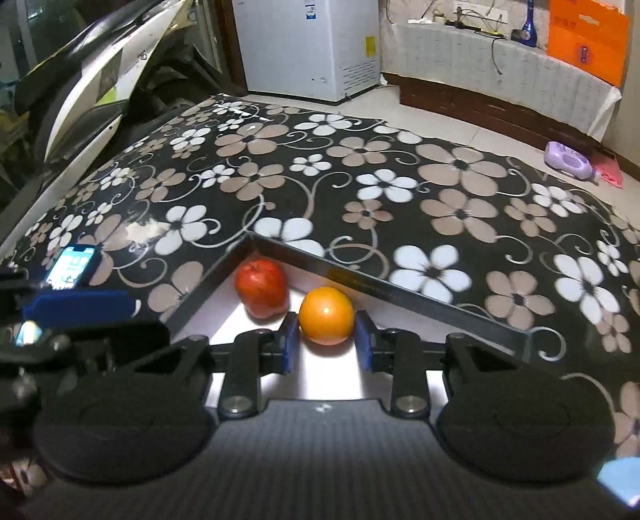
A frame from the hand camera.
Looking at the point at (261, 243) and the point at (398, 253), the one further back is the point at (398, 253).
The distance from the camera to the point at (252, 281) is 0.167 m.
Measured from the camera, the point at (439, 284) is 0.195 m away.
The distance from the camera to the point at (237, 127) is 0.411 m.
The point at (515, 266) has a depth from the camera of 0.196 m.
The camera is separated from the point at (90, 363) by 0.066 m.
